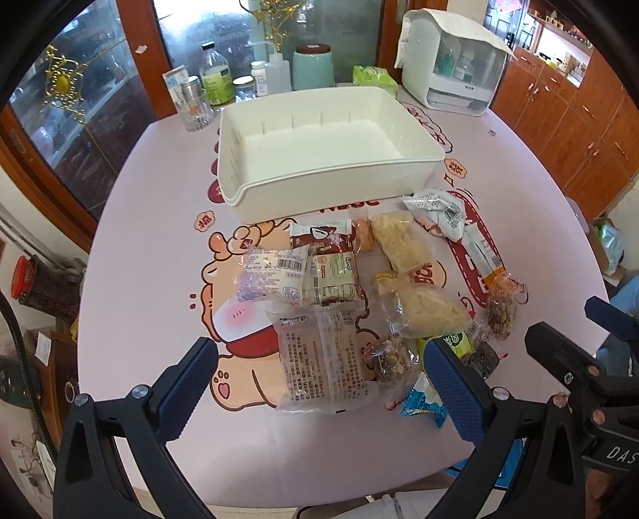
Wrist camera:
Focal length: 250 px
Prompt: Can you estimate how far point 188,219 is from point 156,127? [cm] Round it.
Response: approx. 46 centimetres

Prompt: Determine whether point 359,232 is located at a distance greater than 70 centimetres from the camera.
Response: no

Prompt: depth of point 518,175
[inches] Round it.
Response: approx. 16 inches

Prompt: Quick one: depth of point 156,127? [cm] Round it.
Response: approx. 51 centimetres

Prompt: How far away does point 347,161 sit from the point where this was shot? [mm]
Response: approx. 399 millimetres

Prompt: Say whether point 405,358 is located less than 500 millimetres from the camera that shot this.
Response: yes

